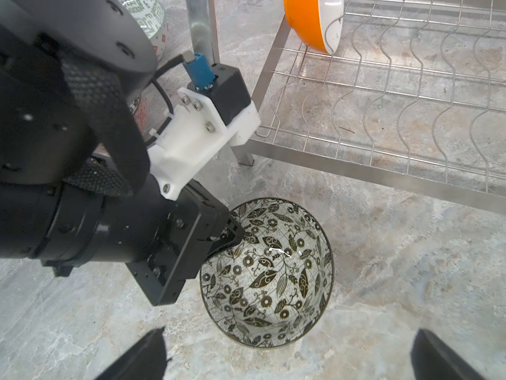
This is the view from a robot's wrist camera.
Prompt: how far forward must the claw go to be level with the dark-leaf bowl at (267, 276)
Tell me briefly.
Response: 0.140m from the fingertips.

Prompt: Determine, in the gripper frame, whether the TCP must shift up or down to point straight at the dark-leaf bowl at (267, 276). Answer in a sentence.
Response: Shift down.

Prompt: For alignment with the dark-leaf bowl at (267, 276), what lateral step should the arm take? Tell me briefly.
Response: Should be 0.020m to the left.

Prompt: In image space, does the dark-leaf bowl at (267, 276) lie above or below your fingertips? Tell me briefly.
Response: The dark-leaf bowl at (267, 276) appears above the fingertips in the photo.

